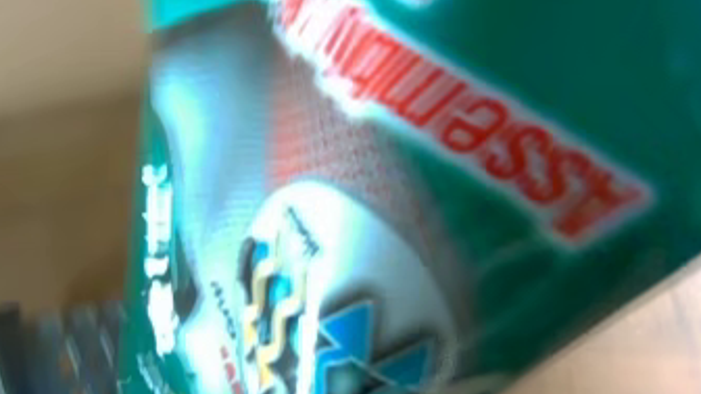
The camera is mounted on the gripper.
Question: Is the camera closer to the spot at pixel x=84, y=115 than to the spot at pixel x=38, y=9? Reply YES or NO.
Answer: NO

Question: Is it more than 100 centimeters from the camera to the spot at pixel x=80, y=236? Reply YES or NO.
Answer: NO

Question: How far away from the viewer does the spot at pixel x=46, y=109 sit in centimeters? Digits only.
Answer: 76.7

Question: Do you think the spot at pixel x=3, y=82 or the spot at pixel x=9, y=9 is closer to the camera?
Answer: spot at pixel x=9, y=9

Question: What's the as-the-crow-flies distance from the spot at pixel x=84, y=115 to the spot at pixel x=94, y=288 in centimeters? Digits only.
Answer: 21.4

